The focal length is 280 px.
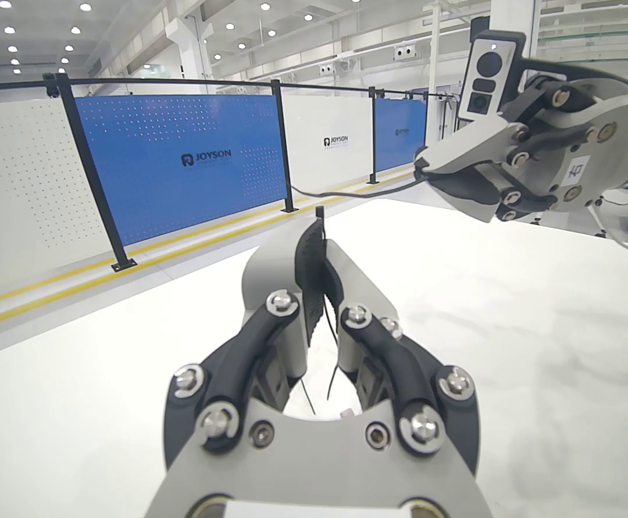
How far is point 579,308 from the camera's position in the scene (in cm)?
31.6

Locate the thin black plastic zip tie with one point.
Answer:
(319,217)

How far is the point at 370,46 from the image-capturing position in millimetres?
4874

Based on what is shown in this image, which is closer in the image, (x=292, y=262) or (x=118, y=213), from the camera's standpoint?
(x=292, y=262)

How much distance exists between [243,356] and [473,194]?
168mm

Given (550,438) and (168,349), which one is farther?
(168,349)

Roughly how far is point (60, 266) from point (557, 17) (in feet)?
22.86

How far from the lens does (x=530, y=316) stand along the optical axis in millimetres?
318

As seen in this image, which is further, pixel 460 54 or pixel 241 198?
pixel 460 54

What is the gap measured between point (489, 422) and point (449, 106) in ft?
16.59

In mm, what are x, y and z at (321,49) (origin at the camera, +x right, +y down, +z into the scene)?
(144, -4053, 5015)

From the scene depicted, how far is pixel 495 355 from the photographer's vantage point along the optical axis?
27.5cm

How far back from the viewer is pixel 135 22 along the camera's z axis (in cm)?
406.7

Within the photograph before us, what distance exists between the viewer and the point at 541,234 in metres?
0.50

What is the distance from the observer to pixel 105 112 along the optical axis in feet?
4.93

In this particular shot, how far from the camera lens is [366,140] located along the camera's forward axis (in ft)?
10.77

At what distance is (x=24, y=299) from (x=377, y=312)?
2.19 metres

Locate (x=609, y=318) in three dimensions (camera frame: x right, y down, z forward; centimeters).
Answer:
(33.8, 7.1, 29.4)
